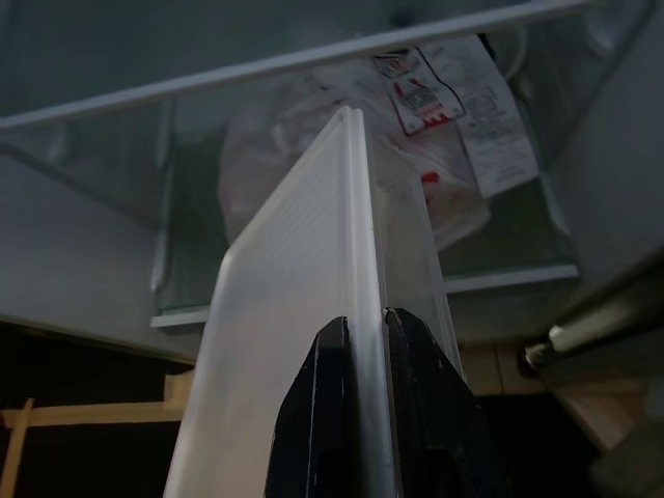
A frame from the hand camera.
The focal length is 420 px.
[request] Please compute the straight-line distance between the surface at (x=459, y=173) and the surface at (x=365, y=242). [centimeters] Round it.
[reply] 26 centimeters
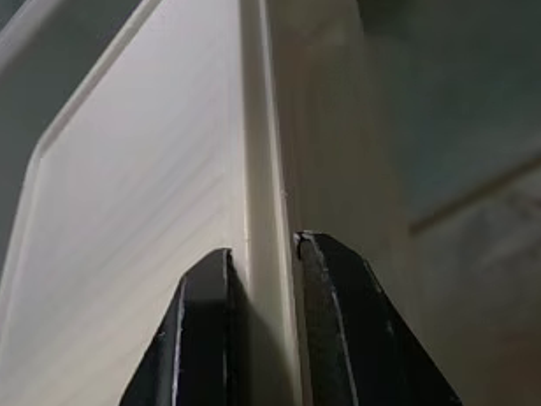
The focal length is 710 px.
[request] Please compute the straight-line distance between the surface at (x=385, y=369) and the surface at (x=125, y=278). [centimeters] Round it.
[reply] 11 centimeters
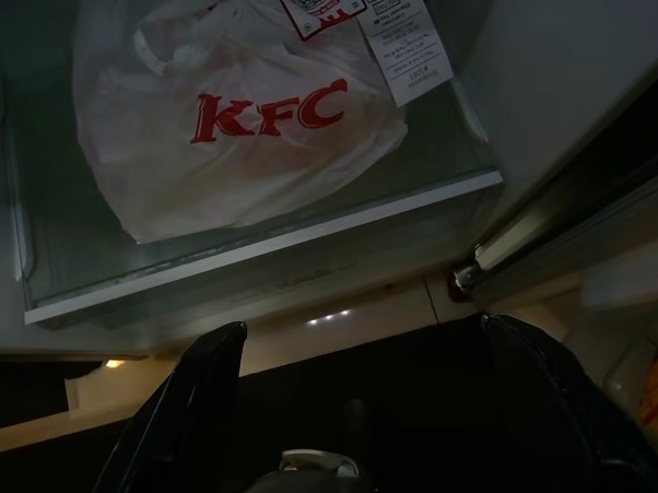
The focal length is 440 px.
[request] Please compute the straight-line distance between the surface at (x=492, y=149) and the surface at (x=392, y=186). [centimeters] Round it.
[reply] 9 centimeters
